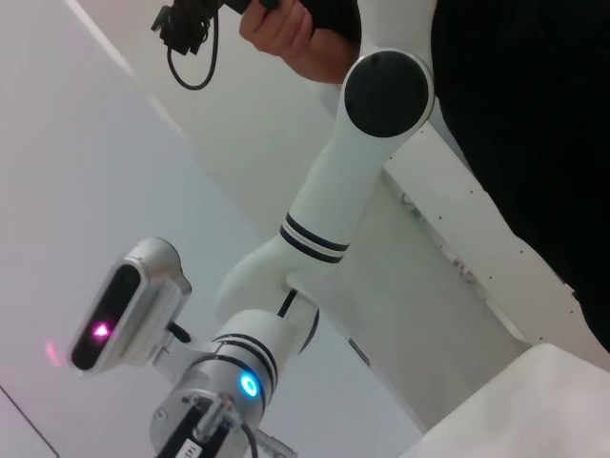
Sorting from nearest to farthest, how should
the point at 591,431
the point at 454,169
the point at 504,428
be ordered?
the point at 591,431
the point at 504,428
the point at 454,169

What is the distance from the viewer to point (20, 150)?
2.396 feet

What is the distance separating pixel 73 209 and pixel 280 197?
118.4cm

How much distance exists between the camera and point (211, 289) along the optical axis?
2.460 feet

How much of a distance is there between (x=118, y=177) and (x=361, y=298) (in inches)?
48.82

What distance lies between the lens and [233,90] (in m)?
1.926

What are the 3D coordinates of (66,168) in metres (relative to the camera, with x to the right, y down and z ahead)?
(-0.291, -0.080, 0.732)

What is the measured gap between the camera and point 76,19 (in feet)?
2.377

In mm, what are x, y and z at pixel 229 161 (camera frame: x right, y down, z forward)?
(-225, -228, 1879)

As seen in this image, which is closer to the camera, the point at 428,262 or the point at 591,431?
the point at 591,431

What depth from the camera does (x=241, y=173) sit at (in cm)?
188.1

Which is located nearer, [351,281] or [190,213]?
[190,213]

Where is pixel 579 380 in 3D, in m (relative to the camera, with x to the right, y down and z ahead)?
(0.297, 0.157, 0.619)

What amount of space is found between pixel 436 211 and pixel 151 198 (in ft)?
4.267

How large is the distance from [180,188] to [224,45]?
1.331 meters

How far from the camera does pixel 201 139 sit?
187.2 cm

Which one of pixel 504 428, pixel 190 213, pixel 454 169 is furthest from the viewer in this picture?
pixel 454 169

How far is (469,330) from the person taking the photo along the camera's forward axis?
196.0 cm

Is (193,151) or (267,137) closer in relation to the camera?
(193,151)

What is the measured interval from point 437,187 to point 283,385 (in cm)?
124.1

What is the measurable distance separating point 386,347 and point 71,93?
53.69 inches

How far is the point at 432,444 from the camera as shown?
726 millimetres

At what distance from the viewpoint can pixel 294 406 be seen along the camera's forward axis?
0.764 metres
